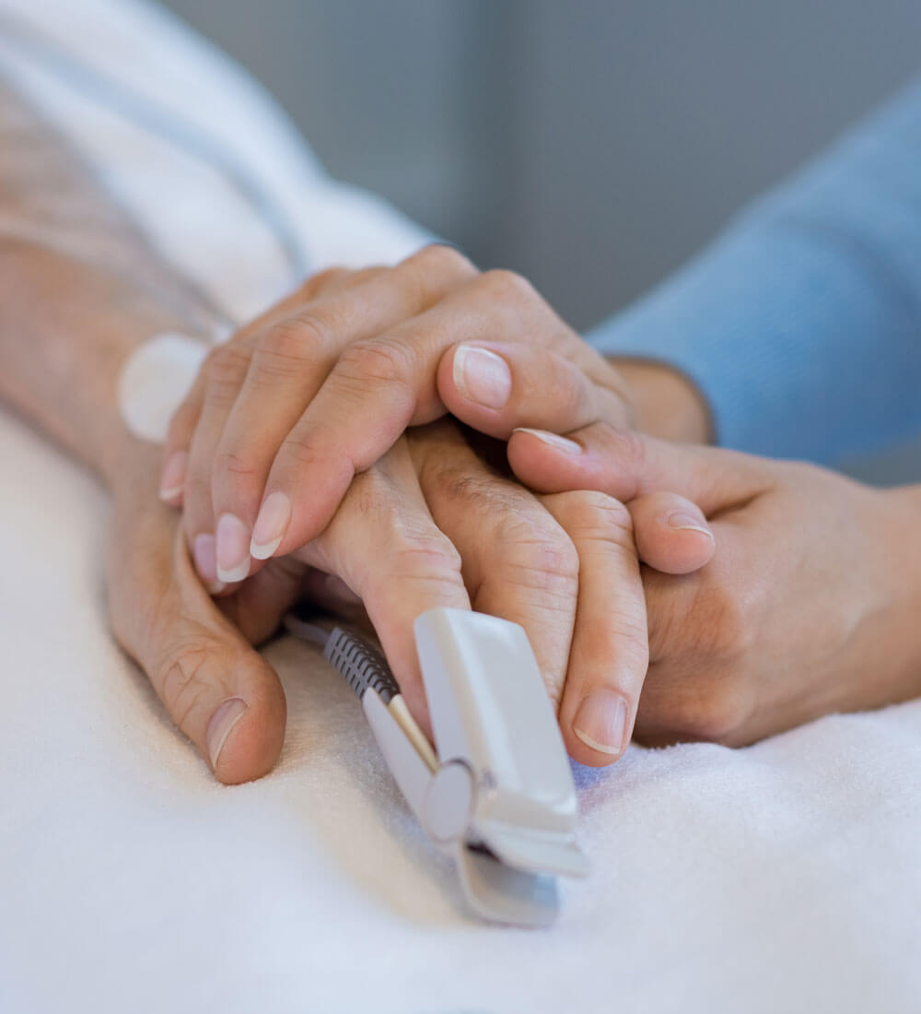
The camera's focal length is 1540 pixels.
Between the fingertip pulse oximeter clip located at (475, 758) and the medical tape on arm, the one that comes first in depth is the fingertip pulse oximeter clip.
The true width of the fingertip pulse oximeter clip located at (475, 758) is 25mm.
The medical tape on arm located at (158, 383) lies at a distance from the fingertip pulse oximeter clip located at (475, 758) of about 171mm.
